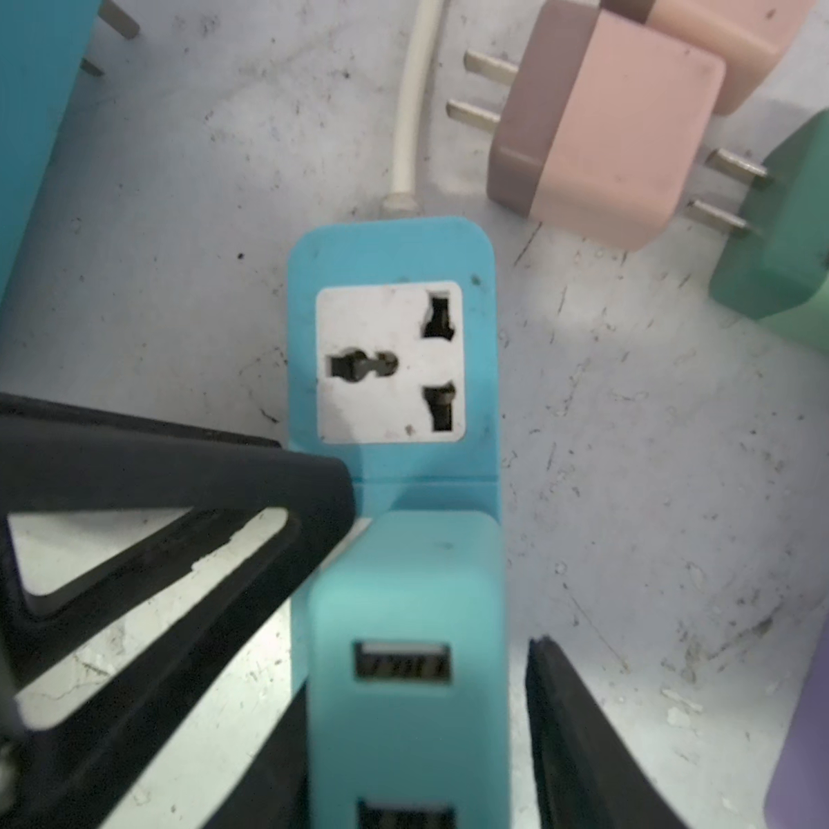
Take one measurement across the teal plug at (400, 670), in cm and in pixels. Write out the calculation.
Physical size: about 2.5 cm
Edges: (309, 672), (507, 669)
Apparent size = sqrt((507 - 309)^2 + (672 - 669)^2) = 198 px
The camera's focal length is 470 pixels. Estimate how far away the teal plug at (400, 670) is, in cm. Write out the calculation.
Depth = focal length * physical size / apparent size = 470 * 2.5 / 198 = 5.9 cm
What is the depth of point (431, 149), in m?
0.14
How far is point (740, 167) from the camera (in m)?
0.12
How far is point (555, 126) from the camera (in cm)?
10.8
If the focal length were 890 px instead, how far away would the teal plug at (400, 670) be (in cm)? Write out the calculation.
Depth = focal length * physical size / apparent size = 890 * 2.5 / 198 = 11.2 cm
